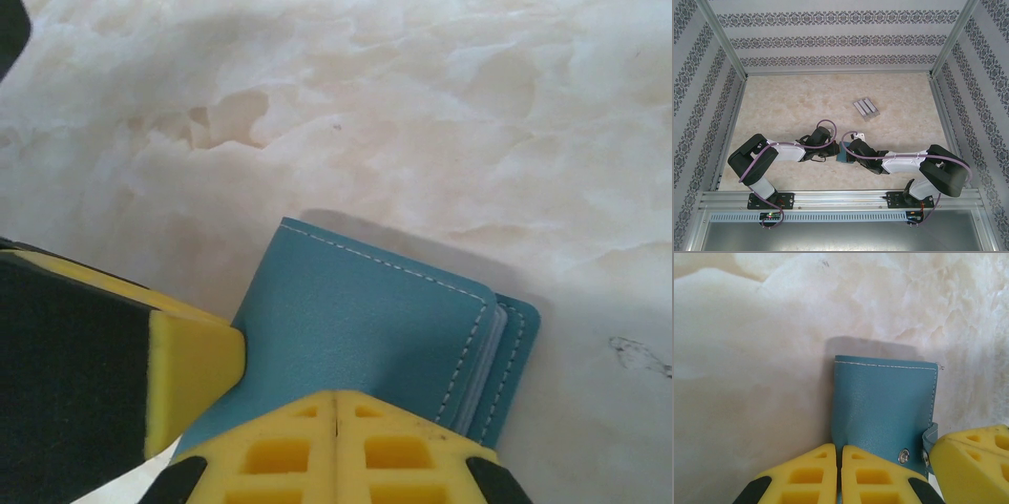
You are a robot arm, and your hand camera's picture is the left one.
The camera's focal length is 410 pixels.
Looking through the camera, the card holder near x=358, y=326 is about 11.1 cm away.
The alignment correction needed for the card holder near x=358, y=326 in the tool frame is 0.5 cm to the right and 0.7 cm up.
